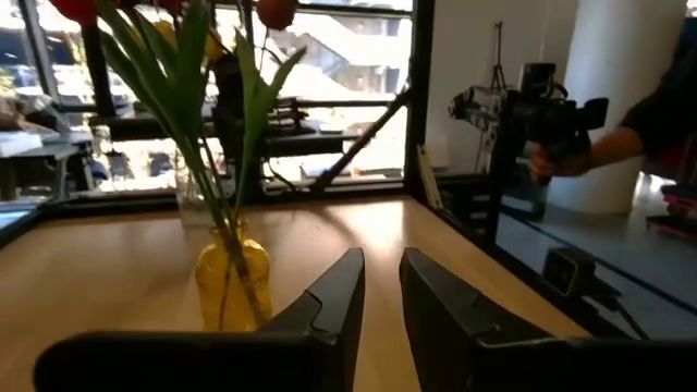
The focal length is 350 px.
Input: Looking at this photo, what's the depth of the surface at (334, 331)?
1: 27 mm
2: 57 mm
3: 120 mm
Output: 2
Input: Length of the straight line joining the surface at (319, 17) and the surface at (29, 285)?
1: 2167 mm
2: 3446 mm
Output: 2
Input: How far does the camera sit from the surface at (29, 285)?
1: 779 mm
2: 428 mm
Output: 2
